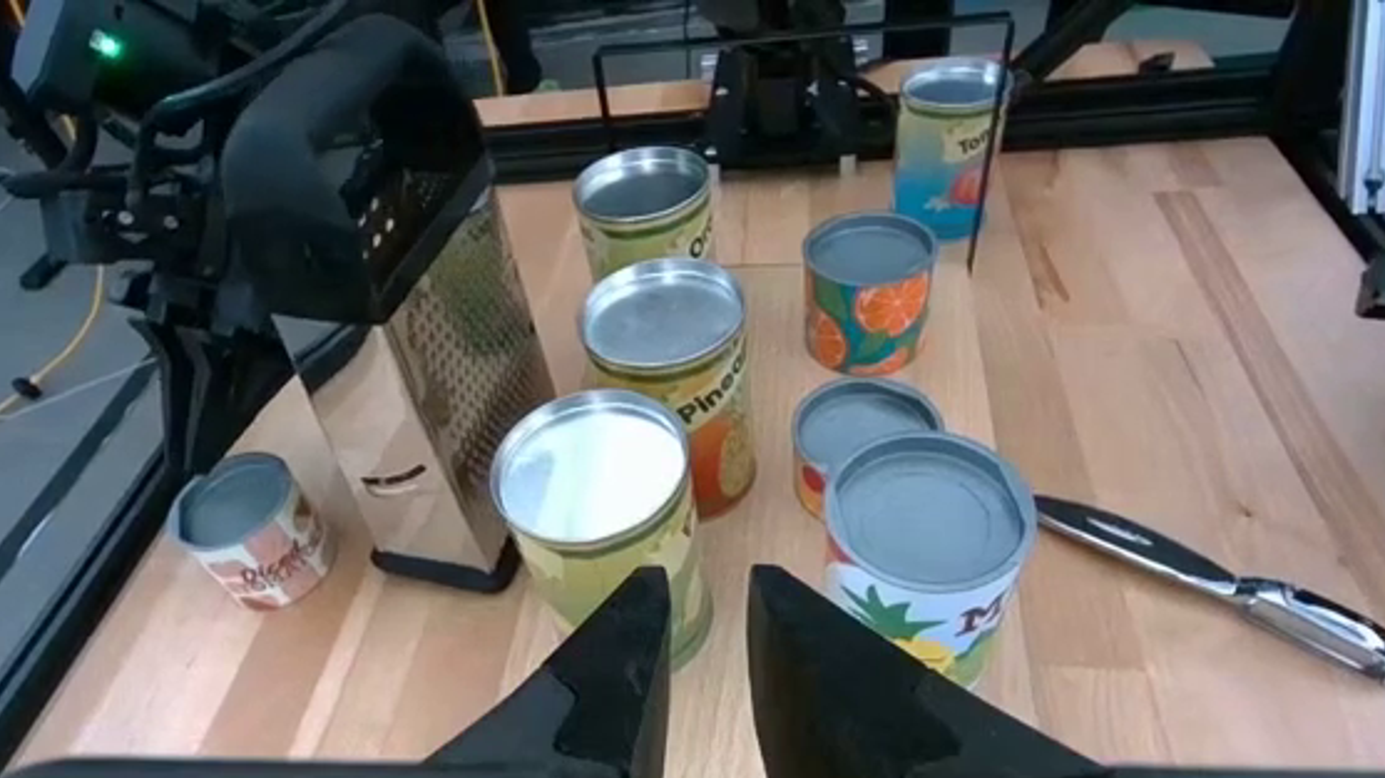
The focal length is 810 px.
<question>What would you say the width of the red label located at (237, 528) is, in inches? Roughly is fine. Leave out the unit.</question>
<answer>3</answer>
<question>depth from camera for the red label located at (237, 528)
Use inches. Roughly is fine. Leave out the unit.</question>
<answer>16</answer>
